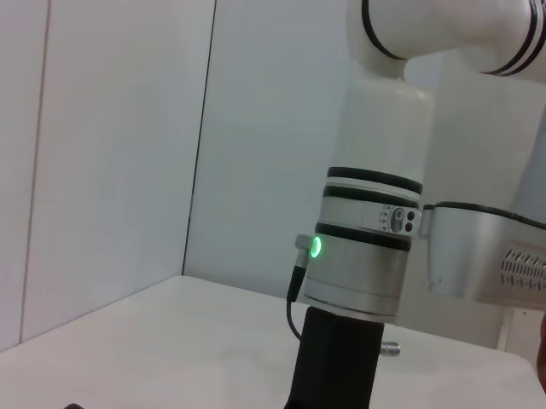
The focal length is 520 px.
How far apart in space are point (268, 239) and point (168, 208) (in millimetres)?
184

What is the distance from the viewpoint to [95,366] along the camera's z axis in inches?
22.22

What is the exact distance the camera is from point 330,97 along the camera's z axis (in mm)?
875

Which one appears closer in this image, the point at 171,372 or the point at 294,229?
the point at 171,372

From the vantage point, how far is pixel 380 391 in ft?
1.983

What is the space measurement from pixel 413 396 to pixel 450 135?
0.456 metres

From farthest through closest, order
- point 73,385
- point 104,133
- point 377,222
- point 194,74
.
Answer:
point 194,74
point 104,133
point 73,385
point 377,222

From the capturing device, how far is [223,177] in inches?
36.18

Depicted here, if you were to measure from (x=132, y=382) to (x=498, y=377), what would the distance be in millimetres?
471

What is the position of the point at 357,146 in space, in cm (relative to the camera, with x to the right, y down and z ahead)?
(5.5, -3.7, 32.1)

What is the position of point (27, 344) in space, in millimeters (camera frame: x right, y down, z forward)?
(-267, 154, 586)

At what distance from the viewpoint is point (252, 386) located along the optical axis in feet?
1.870

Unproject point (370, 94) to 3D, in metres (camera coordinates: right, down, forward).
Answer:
(0.064, -0.070, 0.322)

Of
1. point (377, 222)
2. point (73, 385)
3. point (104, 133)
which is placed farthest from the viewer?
point (104, 133)

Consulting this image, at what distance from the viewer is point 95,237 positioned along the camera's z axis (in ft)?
2.210

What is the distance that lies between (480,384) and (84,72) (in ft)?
2.010

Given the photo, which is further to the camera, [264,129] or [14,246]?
[264,129]

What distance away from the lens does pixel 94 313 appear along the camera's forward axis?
2.310 feet

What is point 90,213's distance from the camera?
2.140 feet

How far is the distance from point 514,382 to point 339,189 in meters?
0.515

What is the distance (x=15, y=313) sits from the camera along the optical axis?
22.17 inches

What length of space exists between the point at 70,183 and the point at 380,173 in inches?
16.42

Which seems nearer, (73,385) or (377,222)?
(377,222)
